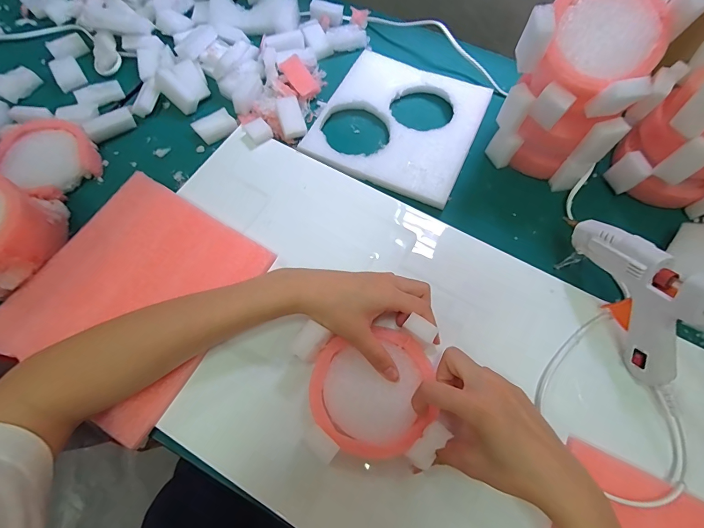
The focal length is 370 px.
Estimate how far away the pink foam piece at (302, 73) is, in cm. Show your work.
Opposite edges: (285, 59), (314, 96)
True span ≈ 5.7 cm
Span in the image = √((314 - 285)² + (96 - 59)²) = 47 px
Depth = focal length × true span / span in the image = 370 × 5.7 / 47 = 44.9 cm
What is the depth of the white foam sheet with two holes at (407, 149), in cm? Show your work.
Opposite edges: (327, 101), (465, 160)
True span ≈ 17.7 cm
Span in the image = √((465 - 327)² + (160 - 101)²) = 150 px
Depth = focal length × true span / span in the image = 370 × 17.7 / 150 = 43.7 cm
